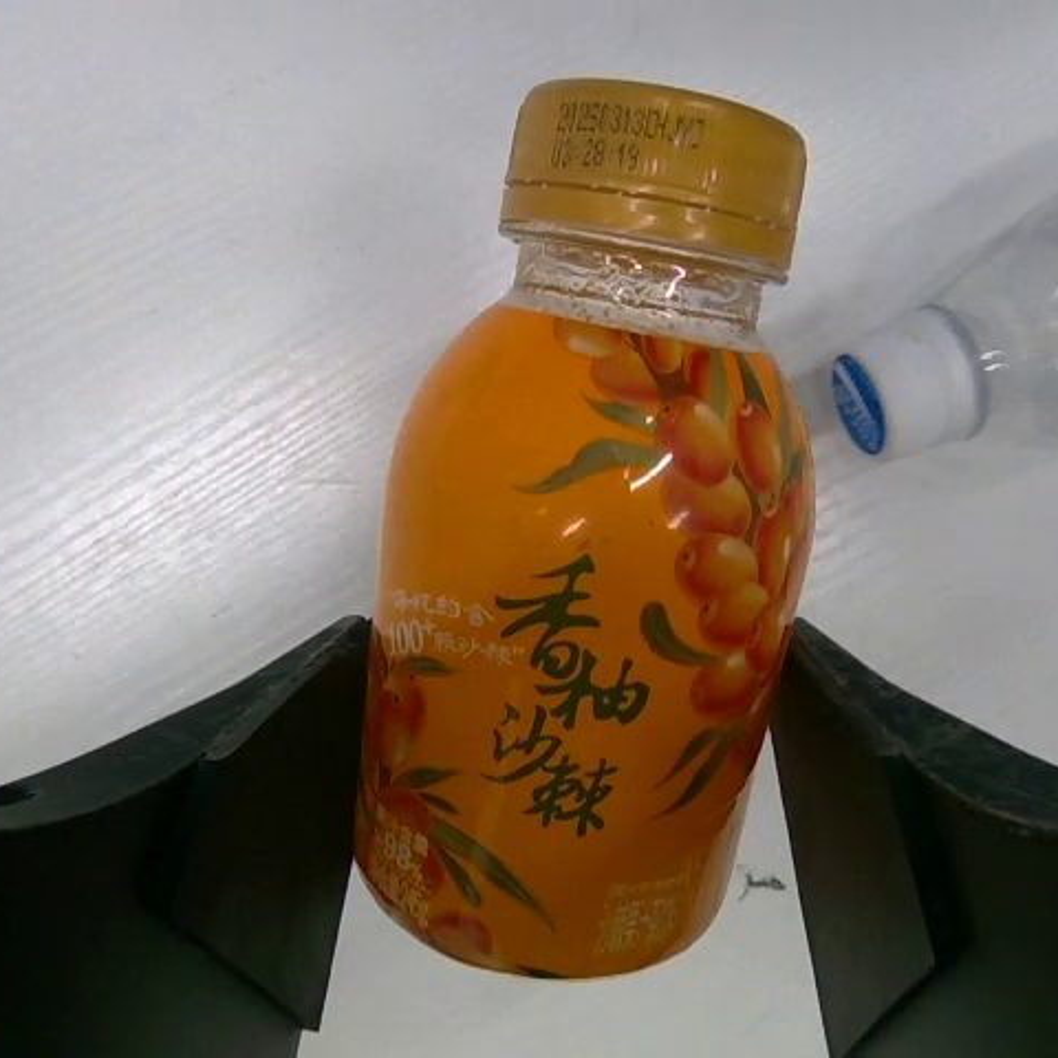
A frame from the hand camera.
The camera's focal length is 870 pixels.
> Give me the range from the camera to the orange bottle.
10.0cm
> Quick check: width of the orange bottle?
5.7cm
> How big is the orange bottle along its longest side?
11.2cm
